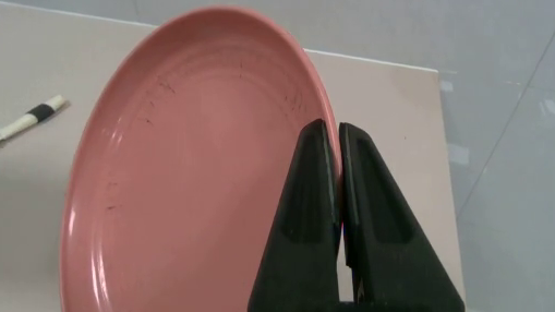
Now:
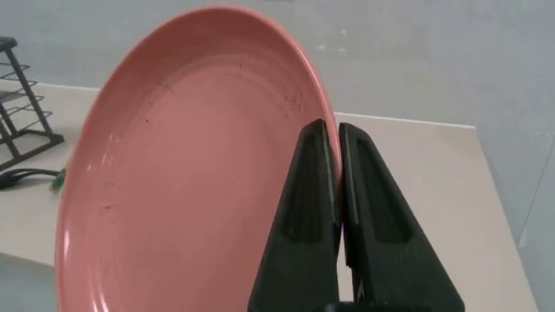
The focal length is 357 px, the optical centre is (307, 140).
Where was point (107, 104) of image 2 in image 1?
moved
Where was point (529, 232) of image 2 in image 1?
[481, 186]
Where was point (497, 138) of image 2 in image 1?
[462, 84]
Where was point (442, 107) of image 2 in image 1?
[401, 43]
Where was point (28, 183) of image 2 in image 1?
out of view
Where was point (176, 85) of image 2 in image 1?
moved
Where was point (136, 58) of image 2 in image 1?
moved
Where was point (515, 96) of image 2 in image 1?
[490, 35]
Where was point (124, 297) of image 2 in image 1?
moved
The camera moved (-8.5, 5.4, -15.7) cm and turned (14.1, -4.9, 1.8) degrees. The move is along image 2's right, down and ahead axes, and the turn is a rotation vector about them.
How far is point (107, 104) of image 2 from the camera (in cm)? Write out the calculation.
In image 1: it moved, so can't triangulate
Depth: about 18.2 cm
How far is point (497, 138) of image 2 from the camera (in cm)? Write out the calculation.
In image 1: (462, 84)
Lens distortion: small
Corrected for the turn = (462, 84) rotated by (-14.1, 4.9, -1.8) degrees = (498, 166)
Shift in y = 166 - 138 = 28 px
Pixels from centre = 166 - 140 = 26 px
Depth = (focal length * move down - pixels from centre * move ahead) / shift = (357 * 5.4 - 26 * (-15.7)) / 28 = (1927.8 - (-408.2)) / 28 = 2336 / 28 = 83.4 cm
